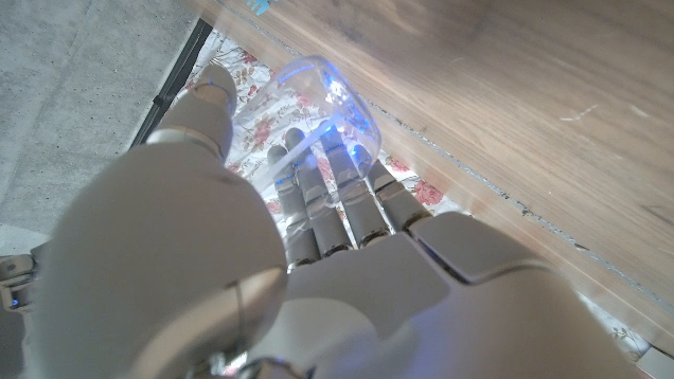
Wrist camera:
Is the point at (386, 88) further back in the scene than the point at (369, 26)?
Answer: Yep
I'd like to know which is nearer the camera: the point at (565, 165) or the point at (155, 34).
Answer: The point at (565, 165)
Which one is more in the foreground, the point at (365, 28) or the point at (441, 54)?
Answer: The point at (441, 54)
How far is the point at (386, 88) located from the point at (193, 39)? No need to be exact.
Answer: 30 inches
